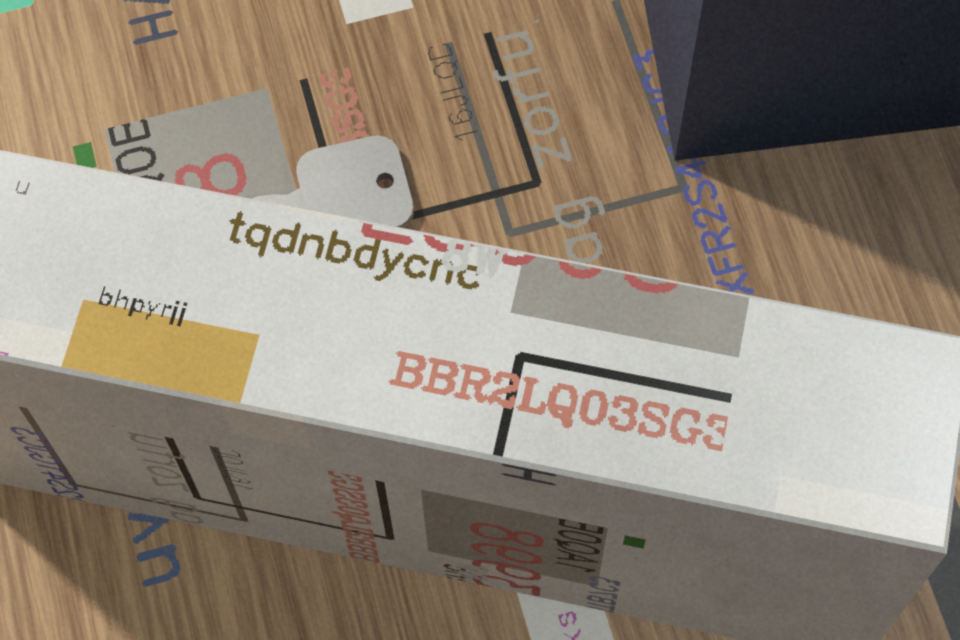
[request] what depth is pixel (933, 590) at
Use cm. Digits only.
[reply] 39.5
[request] What distance separates pixel (844, 79) from the camera? Use cm. Digits only.
[reply] 41.0
[request] please estimate depth for pixel (431, 205)
Use cm. Digits only.
[reply] 43.1
[request] Answer this for the image: pixel (810, 129) closer to the camera than pixel (928, 574)?
[reply] no
[request] Taking depth into account, what's the distance between pixel (546, 557) and pixel (933, 590)? Use cm. Digits only.
[reply] 8.6
[request] If I drew a straight line from pixel (247, 393) to pixel (928, 574), how long would it be? Use cm. Digits only.
[reply] 11.9
[request] Could you work out the distance between pixel (844, 79) and pixel (431, 205)? Use cm. Digits only.
[reply] 9.4
[request] What distance separates pixel (247, 393) from the camera? Use cm. Digits only.
[reply] 32.5
